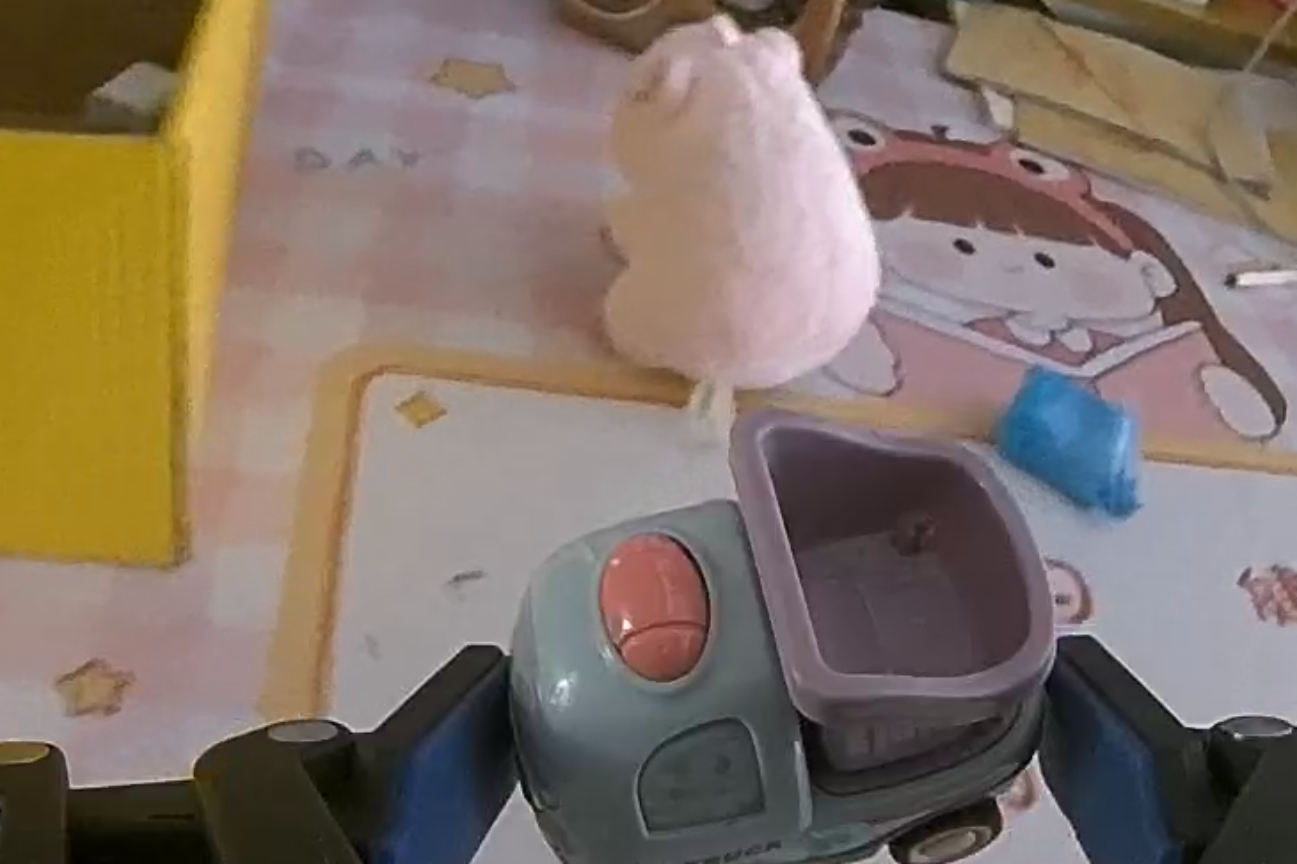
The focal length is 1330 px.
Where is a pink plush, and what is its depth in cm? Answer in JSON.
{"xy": [740, 223], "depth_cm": 36.6}
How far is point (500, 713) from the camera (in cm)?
12.2
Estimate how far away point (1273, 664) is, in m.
0.376
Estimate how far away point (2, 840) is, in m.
0.073
